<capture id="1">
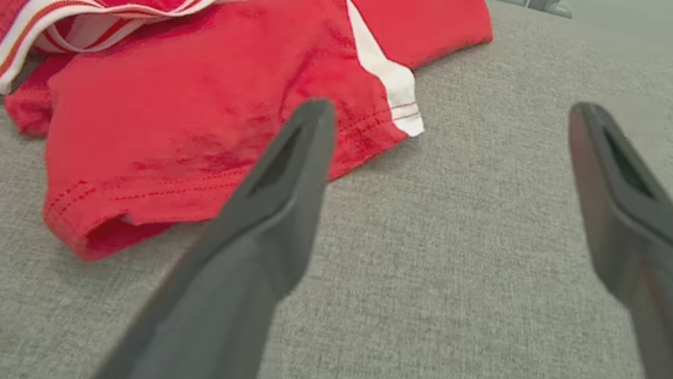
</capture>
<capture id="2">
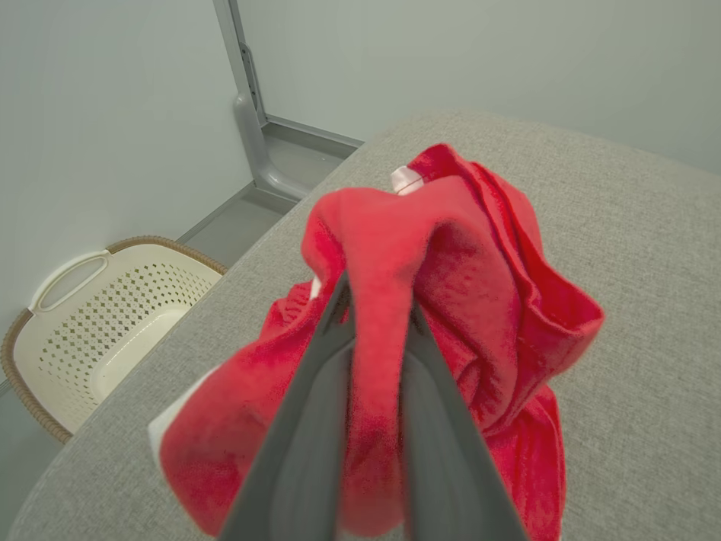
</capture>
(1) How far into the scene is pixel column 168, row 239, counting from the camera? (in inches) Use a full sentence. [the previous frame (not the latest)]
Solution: From the lens, pixel column 168, row 239 is about 9.1 inches away.
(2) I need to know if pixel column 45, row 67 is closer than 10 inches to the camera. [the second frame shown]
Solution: No.
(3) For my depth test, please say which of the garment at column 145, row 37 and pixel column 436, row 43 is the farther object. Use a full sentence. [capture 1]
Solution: Of the garment at column 145, row 37 and pixel column 436, row 43, the more remote from the camera is pixel column 436, row 43.
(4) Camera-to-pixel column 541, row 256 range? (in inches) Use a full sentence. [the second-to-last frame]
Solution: Looking through the camera, pixel column 541, row 256 is about 9.6 inches away.
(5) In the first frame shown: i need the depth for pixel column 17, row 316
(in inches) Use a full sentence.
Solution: Pixel column 17, row 316 has a depth from the camera of 8.2 inches.
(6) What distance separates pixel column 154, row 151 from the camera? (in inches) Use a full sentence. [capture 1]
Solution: The distance from the camera to pixel column 154, row 151 is 8.6 inches.
